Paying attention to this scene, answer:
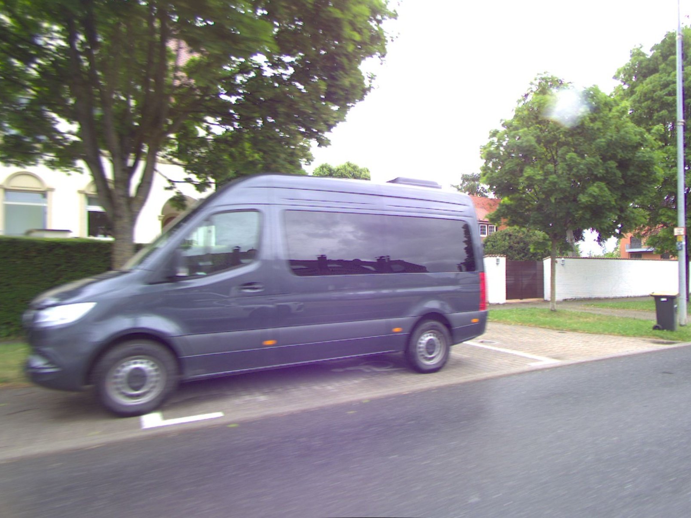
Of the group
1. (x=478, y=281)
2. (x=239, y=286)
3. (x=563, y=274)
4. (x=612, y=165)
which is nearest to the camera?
(x=239, y=286)

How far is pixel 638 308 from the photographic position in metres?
14.9

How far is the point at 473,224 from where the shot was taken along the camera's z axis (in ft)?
20.9

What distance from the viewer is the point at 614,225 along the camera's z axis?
12865 mm

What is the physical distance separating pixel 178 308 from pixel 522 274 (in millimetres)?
17941

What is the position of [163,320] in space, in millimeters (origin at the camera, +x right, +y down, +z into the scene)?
(-1852, 607, 4476)

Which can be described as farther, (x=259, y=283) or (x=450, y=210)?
(x=450, y=210)

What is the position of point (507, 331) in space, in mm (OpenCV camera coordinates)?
(3631, 1568, 9290)

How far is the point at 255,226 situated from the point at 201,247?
0.62 meters

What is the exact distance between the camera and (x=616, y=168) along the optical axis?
1132 centimetres

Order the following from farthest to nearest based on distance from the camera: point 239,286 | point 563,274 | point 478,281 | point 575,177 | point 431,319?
point 563,274 > point 575,177 > point 478,281 > point 431,319 > point 239,286

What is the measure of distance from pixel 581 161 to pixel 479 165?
290 centimetres

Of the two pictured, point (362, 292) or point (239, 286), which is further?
point (362, 292)

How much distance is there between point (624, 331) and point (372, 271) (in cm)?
722

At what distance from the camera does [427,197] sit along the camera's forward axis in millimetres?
6219

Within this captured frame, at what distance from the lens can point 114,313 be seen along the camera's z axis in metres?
4.27

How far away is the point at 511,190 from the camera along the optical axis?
13.6m

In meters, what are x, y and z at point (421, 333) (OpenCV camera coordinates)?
(1.09, 1.02, 6.01)

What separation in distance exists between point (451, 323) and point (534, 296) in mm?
15882

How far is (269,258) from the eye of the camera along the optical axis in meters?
5.04

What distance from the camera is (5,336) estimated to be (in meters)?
9.04

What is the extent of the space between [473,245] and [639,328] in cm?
594

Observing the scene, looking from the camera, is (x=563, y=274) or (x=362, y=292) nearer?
(x=362, y=292)
